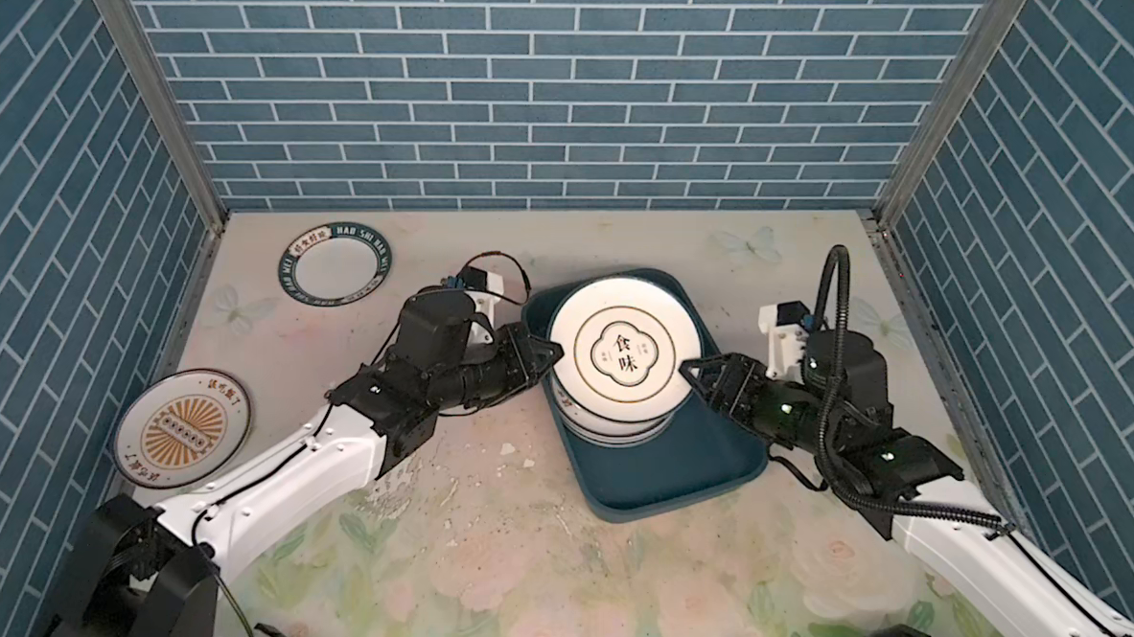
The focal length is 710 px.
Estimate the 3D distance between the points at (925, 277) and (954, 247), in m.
0.094
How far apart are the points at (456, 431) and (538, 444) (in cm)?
11.3
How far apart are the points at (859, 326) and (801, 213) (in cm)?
26.6
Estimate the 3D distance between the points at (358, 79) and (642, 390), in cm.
64.7
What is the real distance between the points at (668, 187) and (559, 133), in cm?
23.2
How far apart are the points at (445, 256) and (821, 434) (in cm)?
71.1
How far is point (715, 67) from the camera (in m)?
1.064
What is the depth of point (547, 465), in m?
0.947
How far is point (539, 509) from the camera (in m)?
0.905
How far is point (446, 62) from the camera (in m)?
1.062
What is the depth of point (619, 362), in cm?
81.8
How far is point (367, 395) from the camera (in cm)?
62.5
